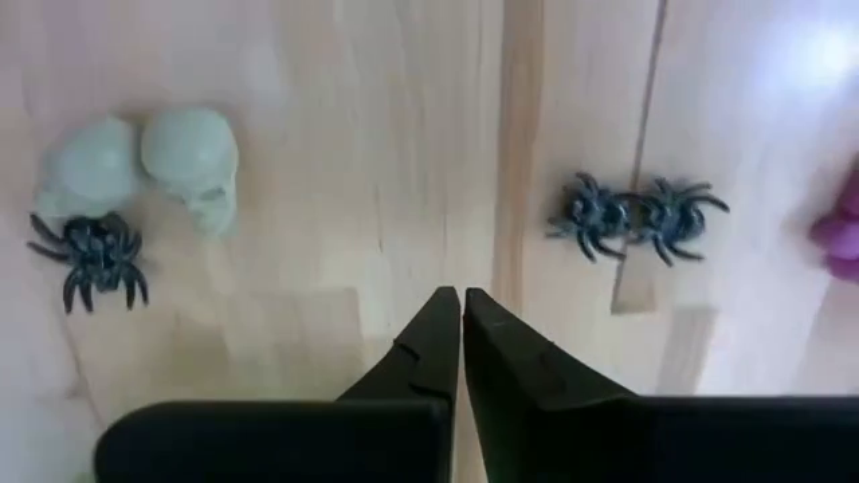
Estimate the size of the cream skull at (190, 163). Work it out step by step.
True size ≈ 2.5 cm
Opposite edges: (190, 109), (190, 212)
Apparent size = 212 - 109 = 103 px
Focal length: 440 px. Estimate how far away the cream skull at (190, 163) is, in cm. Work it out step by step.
Distance = focal length * true size / apparent size = 440 * 2.5 / 103 = 10.7 cm
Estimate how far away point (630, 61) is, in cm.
12.2
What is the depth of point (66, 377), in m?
0.135
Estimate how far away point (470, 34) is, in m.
0.114
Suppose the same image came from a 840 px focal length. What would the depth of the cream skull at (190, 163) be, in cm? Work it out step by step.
Distance = focal length * true size / apparent size = 840 * 2.5 / 103 = 20.4 cm
